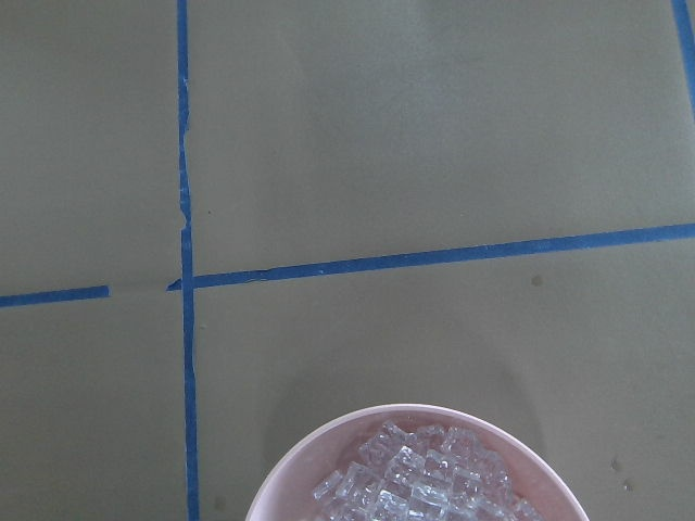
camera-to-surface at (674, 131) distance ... 14.6 inches
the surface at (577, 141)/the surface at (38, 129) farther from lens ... the surface at (38, 129)
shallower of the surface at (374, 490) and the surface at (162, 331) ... the surface at (374, 490)
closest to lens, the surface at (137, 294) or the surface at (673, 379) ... the surface at (673, 379)
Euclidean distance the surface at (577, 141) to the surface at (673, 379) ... 7.2 inches
